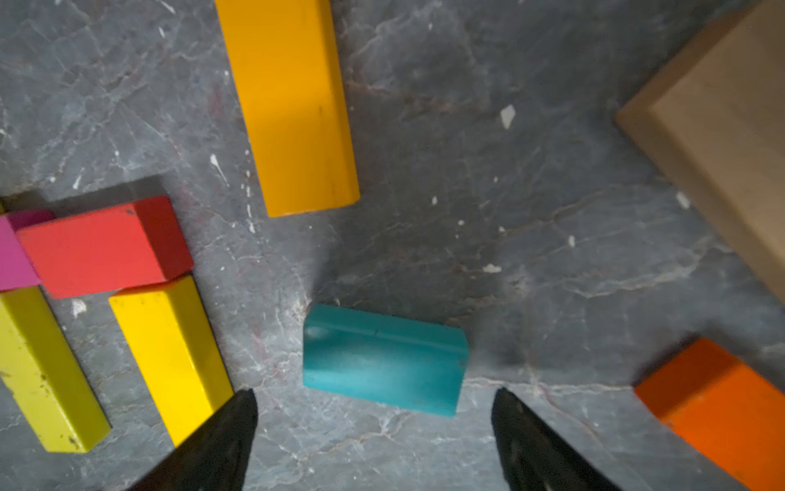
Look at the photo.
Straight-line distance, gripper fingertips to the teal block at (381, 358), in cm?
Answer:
The straight-line distance between the gripper tips and the teal block at (381, 358) is 1.3 centimeters.
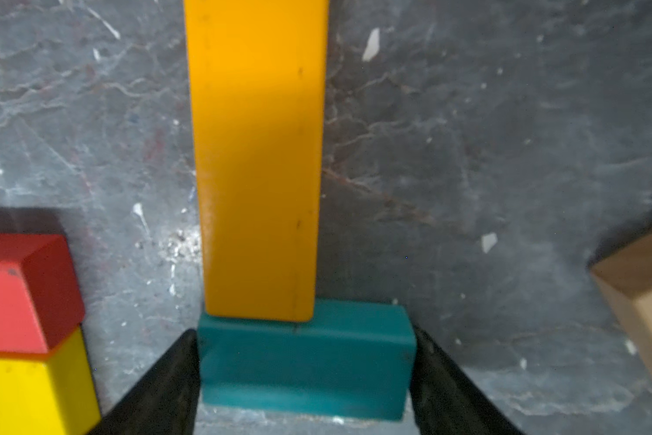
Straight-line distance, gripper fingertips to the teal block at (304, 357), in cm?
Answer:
The straight-line distance between the gripper tips and the teal block at (304, 357) is 1.5 centimeters.
